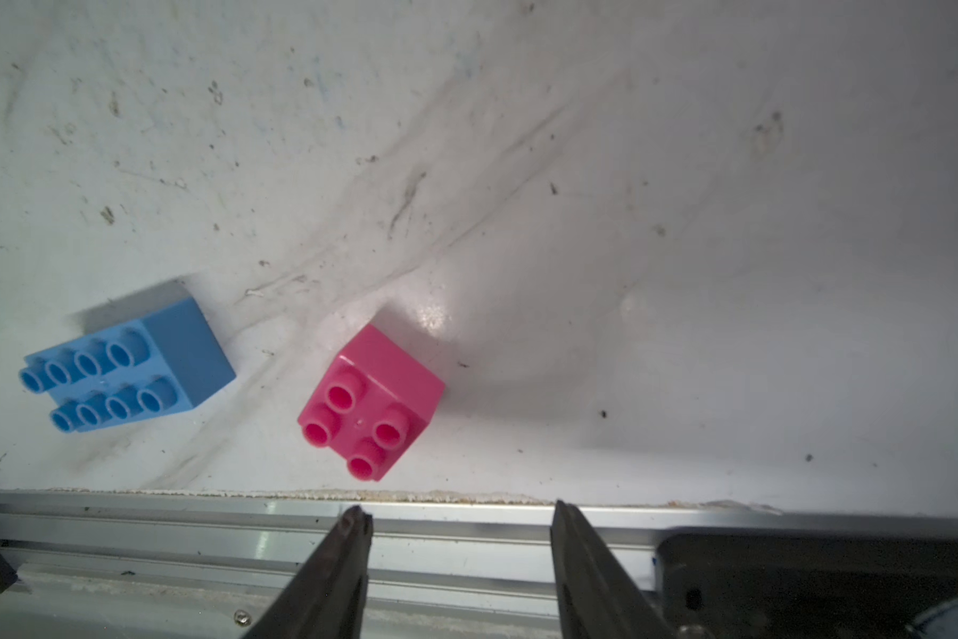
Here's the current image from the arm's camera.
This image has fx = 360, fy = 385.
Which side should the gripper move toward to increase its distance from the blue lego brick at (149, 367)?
Right
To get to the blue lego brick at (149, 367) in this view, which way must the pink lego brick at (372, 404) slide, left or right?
Left
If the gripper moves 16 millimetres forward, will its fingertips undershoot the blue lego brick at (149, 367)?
Yes
